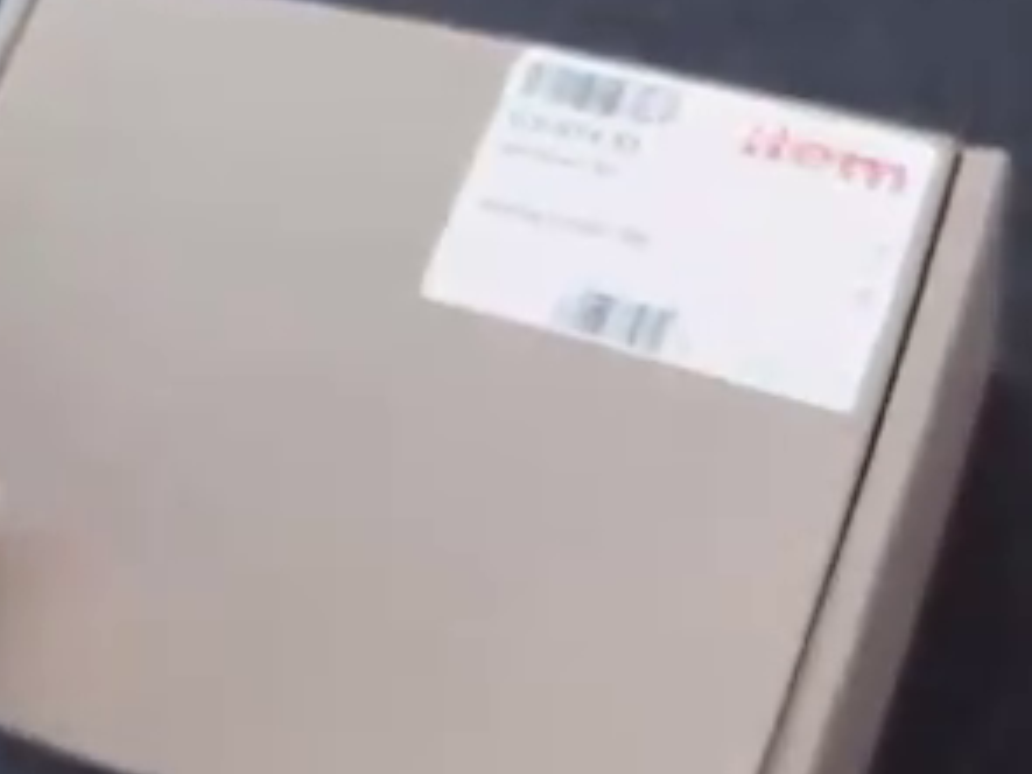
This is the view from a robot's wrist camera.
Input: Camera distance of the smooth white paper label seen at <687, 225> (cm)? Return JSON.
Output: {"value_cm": 28.3}
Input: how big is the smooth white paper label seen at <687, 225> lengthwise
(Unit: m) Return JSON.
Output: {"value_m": 0.069}
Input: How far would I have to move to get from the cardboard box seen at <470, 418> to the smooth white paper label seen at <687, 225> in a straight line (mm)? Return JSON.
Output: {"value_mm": 43}
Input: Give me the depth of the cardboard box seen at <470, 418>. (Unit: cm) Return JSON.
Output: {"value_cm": 28.3}
